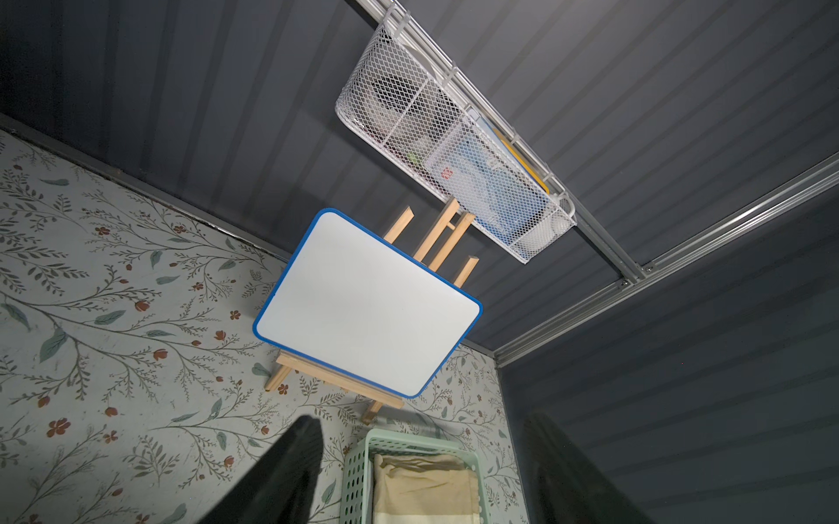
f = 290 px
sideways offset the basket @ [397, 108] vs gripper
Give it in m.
Left: 0.03 m.
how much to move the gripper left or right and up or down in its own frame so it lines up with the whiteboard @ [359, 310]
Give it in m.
Left: 0.09 m and down: 0.17 m.
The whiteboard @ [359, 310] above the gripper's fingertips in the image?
Yes.
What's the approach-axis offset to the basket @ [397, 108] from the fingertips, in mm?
346 mm.
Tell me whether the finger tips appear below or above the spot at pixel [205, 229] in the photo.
Below.
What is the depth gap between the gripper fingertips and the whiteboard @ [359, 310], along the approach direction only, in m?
0.30 m.
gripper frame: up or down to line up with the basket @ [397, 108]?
Up.
